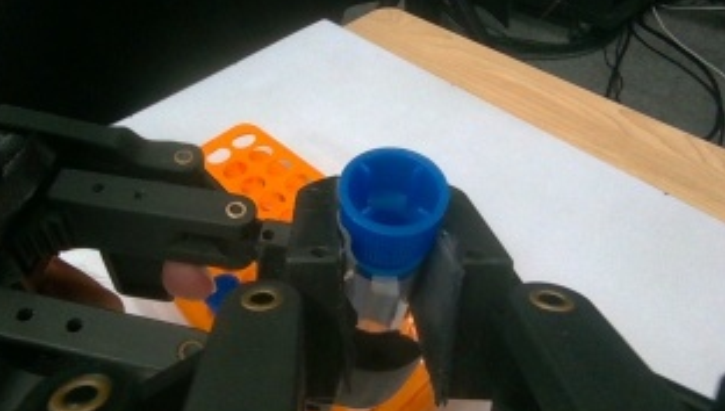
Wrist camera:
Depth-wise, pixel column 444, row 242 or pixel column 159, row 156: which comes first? Pixel column 444, row 242 is closer.
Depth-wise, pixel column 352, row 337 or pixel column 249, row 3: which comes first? Pixel column 352, row 337 is closer.
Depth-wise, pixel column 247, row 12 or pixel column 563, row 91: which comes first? Pixel column 563, row 91 is closer.
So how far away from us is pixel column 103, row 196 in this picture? Its depth is about 11.7 centimetres.
